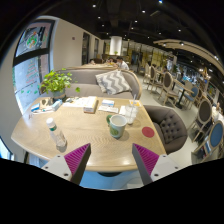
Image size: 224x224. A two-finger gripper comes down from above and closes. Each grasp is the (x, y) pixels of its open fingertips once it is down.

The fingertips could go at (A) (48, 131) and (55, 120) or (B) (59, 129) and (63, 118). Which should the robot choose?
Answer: A

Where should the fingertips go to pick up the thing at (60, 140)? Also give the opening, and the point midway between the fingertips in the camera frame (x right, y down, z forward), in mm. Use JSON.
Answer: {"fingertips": [[47, 129], [57, 123]], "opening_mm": 60, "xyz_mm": [-260, 63, 310]}

